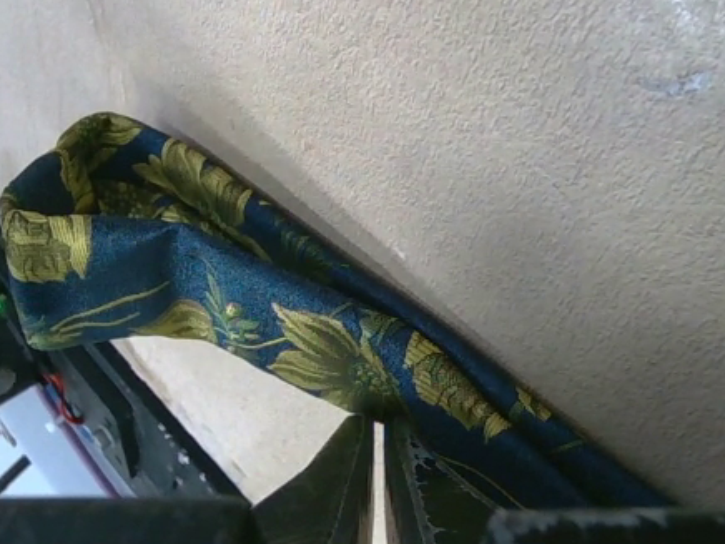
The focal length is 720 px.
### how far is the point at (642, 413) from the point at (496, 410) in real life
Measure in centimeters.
2.5

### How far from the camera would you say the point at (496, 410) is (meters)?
0.120

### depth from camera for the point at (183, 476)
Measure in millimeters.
338

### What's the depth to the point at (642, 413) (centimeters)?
10.4

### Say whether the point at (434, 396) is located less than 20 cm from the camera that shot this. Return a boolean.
True

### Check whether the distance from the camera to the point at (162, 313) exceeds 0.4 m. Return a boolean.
False

